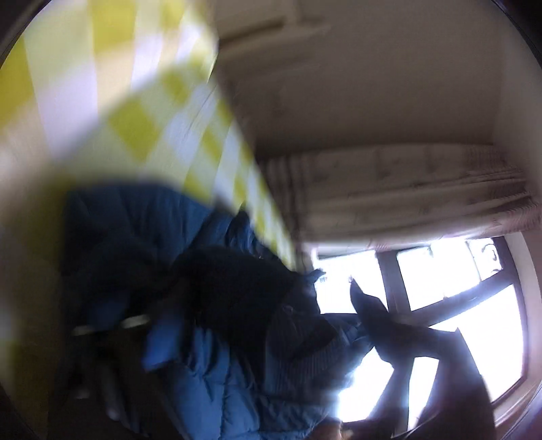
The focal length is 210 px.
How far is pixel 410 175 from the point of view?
38.87 inches

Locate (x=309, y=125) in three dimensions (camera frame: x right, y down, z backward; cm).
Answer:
(24.1, -59.8, -115.2)

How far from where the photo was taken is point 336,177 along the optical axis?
1.054 meters

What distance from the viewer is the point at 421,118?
99.2 centimetres

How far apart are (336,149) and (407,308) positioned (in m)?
1.062

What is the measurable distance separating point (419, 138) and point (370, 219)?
92.6cm

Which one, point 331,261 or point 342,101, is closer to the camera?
point 342,101

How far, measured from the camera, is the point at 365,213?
87.6cm

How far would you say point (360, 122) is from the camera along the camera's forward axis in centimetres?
110.0

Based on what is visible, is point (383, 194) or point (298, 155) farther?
point (298, 155)

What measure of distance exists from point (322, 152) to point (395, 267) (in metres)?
0.844

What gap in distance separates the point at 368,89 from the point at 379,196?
2.116ft

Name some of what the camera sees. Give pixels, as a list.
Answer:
- bright window (457, 305)
- cuff (298, 335)

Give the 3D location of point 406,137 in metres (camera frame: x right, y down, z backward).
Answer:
(0.951, -0.601, -1.133)

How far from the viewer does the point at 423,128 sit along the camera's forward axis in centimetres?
104.8

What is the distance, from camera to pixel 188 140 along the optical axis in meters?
0.243

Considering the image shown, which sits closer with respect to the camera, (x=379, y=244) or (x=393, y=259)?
(x=379, y=244)

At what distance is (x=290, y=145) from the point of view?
1271 millimetres
